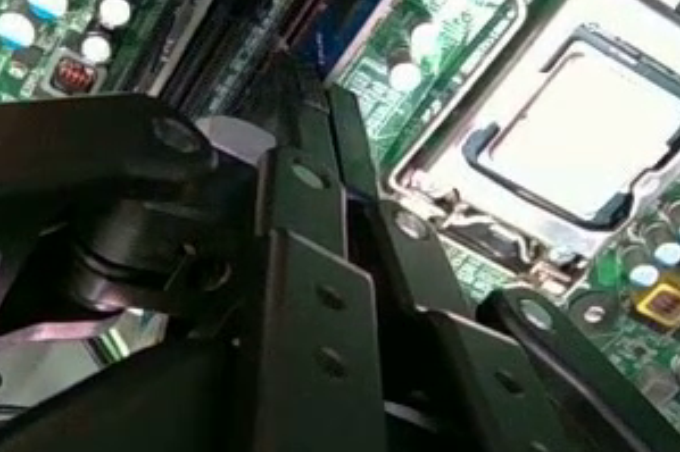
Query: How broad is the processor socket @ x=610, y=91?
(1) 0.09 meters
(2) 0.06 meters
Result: 2
